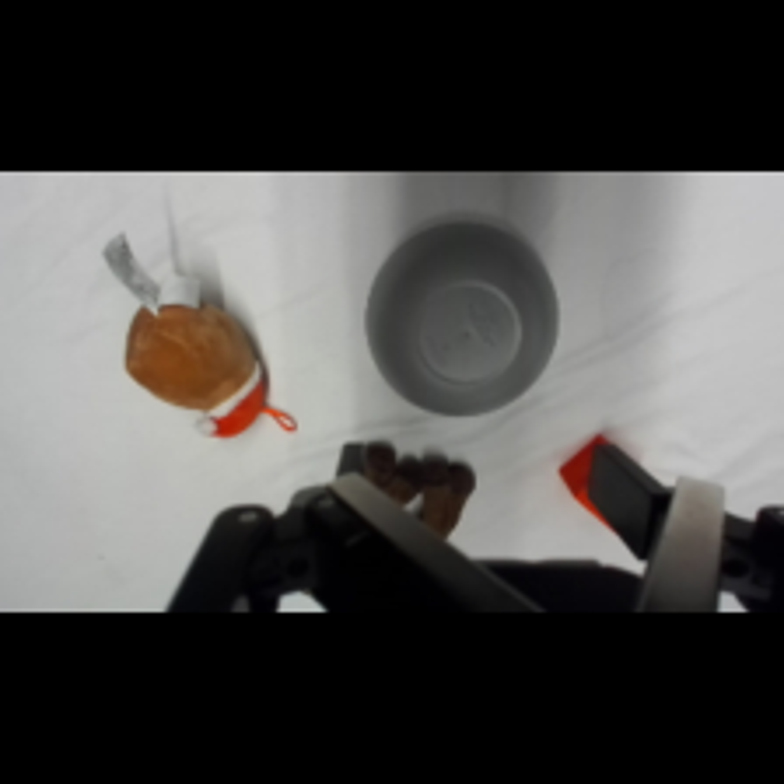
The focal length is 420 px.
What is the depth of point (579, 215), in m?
0.364
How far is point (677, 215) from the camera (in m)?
0.361
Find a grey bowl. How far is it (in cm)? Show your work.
Position in the image: (460, 320)
Edge pixels: (463, 222), (463, 414)
Span in the image = 414 - 222 = 192 px
Real span ≈ 16.1 cm
Depth = focal length * real span / span in the image = 420 * 16.1 / 192 = 35.2 cm
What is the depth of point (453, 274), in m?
0.329
